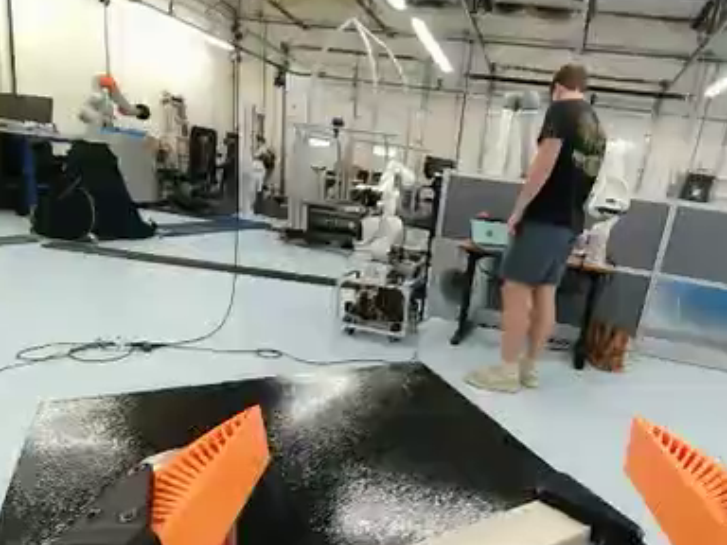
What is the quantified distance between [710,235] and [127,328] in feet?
13.16

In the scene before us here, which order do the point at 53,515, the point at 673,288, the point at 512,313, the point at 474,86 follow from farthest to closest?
1. the point at 474,86
2. the point at 673,288
3. the point at 512,313
4. the point at 53,515

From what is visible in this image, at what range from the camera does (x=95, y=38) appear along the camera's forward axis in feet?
23.53

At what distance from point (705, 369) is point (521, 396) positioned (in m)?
1.79

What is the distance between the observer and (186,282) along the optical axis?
423.3 centimetres

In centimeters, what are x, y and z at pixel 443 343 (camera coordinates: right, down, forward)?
(59.6, 53.7, 326.1)

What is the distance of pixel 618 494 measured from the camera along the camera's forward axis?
1587 millimetres

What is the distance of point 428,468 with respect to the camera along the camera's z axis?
1.488 ft

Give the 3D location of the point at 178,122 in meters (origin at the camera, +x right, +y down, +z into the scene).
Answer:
(-2.894, -2.369, 8.440)

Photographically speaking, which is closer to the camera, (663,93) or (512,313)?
(512,313)

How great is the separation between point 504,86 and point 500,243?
18.172ft

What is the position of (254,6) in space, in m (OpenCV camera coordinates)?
(-1.716, -4.385, 8.647)

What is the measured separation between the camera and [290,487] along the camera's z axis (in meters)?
0.43

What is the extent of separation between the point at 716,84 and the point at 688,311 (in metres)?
4.92

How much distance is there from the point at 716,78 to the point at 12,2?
9334 millimetres

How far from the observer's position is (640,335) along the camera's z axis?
3260mm

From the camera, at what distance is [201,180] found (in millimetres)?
8340

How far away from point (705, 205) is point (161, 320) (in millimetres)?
3865

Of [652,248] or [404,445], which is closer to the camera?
[404,445]

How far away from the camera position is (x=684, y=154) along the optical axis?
6.77m

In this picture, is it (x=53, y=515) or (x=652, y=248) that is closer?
(x=53, y=515)

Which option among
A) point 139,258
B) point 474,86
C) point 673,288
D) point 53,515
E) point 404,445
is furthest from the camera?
point 474,86

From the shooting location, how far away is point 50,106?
6234mm
